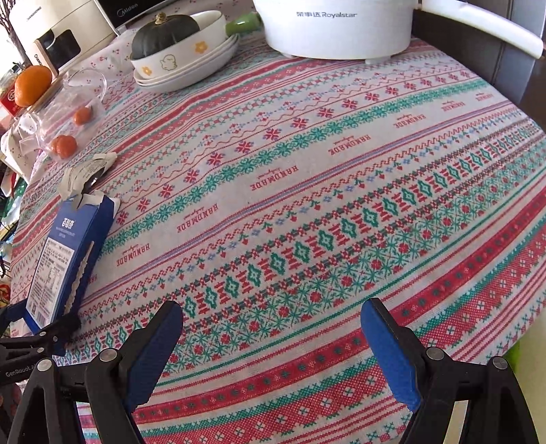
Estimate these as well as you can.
Q: Along the viewing direction, how far away is pixel column 98, row 203 in cm? Digits only.
A: 20.0
Q: Which is farther from the spot the photo was taken from, pixel column 91, row 323 or pixel column 433, row 293?
A: pixel column 91, row 323
Q: Pixel column 213, row 386 — depth in cm? Digits only.
A: 13.5
Q: How far away from the viewer does pixel column 228, row 348 sit in cm? Digits only.
A: 14.5
Q: What is the depth value of pixel column 217, row 382 in cm? Digits only.
A: 13.6
Q: From this vantage point, how far off is pixel column 279, row 120 in cm? Digits only.
A: 22.3
Q: How far from pixel column 91, row 323 is pixel column 213, row 386 in cm? Digits only.
A: 14.0
